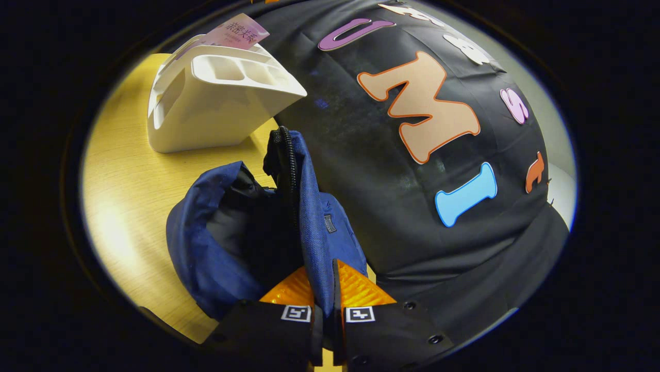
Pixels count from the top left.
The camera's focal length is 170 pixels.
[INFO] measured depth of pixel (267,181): 35.2 cm
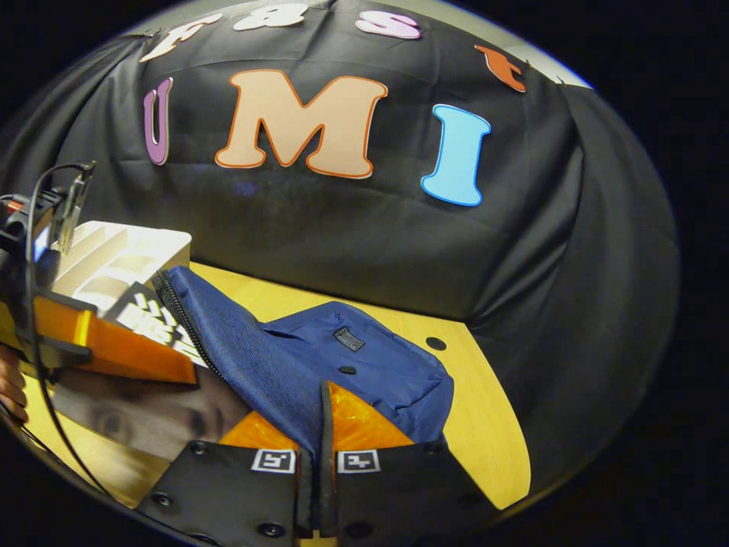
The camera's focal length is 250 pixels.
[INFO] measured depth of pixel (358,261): 62.4 cm
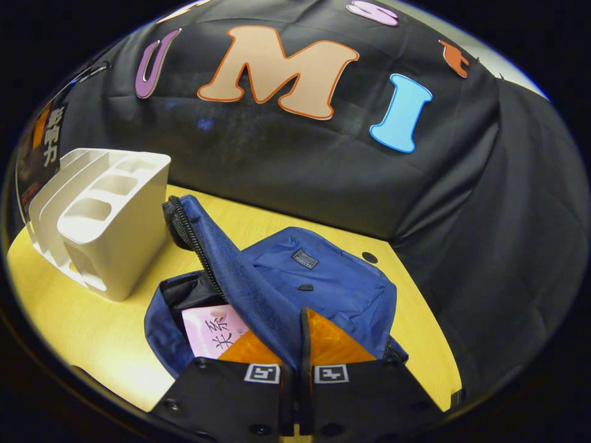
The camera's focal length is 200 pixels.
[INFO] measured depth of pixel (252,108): 44.5 cm
